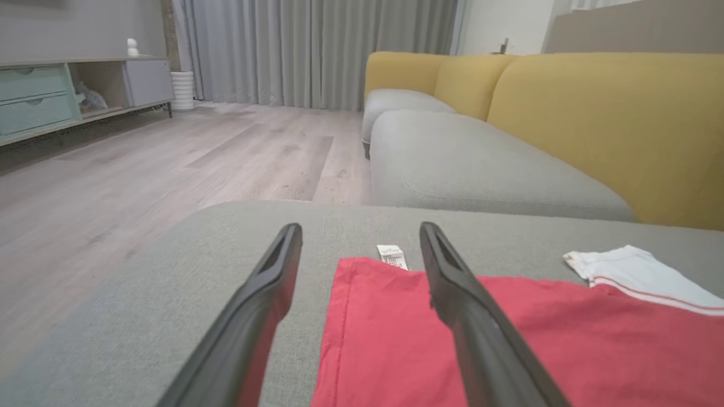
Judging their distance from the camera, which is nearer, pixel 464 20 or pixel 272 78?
pixel 464 20

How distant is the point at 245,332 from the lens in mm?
64

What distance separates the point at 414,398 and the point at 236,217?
1.102 ft

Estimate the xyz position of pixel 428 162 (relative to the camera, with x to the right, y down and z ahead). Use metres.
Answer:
(0.170, -0.104, 0.761)

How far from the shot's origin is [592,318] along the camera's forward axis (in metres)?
0.254

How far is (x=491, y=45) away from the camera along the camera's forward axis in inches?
92.33

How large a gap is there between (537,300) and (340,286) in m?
0.181

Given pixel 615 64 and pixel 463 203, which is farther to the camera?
pixel 615 64

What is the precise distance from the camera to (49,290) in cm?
72.8

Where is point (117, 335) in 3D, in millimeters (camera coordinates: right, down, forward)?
(-203, 110, 233)

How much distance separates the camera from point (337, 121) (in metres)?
3.031

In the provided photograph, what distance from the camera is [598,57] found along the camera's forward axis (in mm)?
927

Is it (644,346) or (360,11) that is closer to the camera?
(644,346)

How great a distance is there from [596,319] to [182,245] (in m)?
0.441

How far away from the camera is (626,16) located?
44.67 inches

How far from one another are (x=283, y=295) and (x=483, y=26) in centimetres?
310.5

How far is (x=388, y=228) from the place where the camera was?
400 mm

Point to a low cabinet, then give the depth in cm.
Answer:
(33, 100), 141.1 cm
